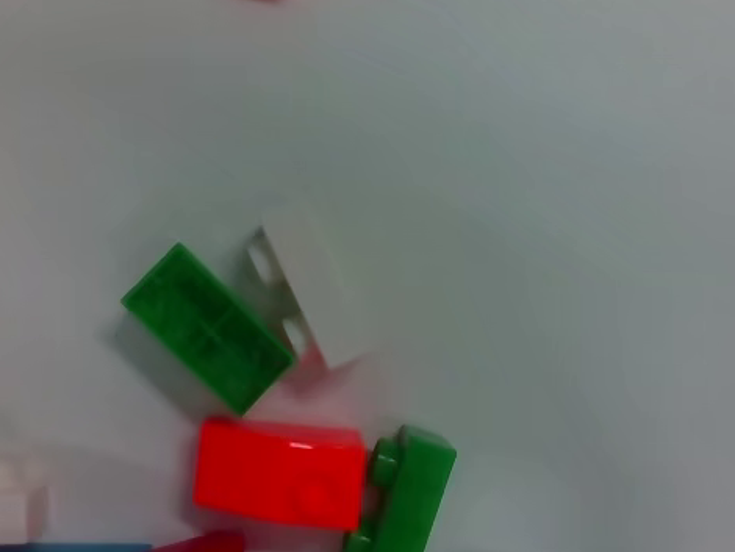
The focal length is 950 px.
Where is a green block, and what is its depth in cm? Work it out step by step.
Pixel: (180, 301)
Opposite edges: (149, 270), (266, 388)
Apparent span = √((266 - 149)² + (388 - 270)²) = 166 px
Real span ≈ 3.2 cm
Depth = focal length · real span / apparent span = 950 · 3.2 / 166 = 18.3 cm
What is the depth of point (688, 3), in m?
0.20
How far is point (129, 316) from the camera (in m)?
0.19
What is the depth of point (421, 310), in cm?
19.4
